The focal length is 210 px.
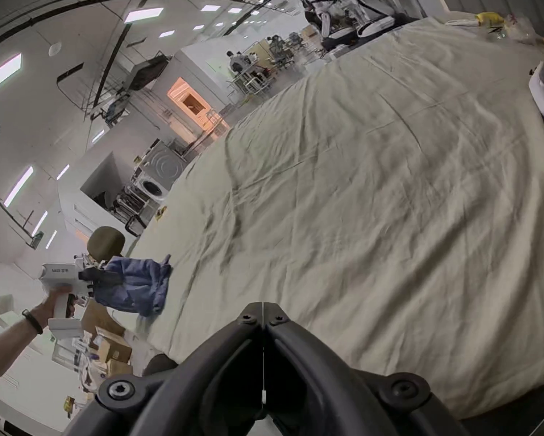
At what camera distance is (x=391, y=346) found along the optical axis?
12.5 cm

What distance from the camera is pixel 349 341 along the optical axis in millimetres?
151

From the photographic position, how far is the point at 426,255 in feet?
0.492

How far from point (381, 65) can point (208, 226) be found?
0.639m

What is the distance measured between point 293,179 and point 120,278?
1.612 feet

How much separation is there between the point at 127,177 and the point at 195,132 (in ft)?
10.280

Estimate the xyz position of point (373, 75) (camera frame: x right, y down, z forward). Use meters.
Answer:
(0.269, -0.368, 0.410)

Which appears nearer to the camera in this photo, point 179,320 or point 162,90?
point 179,320

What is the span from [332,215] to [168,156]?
9.833 feet

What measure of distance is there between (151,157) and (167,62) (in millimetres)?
6032

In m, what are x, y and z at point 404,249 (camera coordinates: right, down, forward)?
(0.126, 0.030, 0.168)

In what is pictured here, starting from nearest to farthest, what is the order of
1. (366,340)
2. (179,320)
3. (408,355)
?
(408,355), (366,340), (179,320)

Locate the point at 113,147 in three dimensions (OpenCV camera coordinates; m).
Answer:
(-5.656, -2.535, 5.642)

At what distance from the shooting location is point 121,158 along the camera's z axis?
5.821m

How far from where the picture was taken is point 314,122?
44.9 centimetres

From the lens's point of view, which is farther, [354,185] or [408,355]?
[354,185]

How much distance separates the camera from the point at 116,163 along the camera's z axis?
592.3cm

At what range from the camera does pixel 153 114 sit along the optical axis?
6.327 m

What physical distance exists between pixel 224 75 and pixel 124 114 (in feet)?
13.552

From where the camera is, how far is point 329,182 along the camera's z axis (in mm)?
293

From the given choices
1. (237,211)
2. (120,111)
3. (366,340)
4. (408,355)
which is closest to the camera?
(408,355)

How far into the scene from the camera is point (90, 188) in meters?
5.139
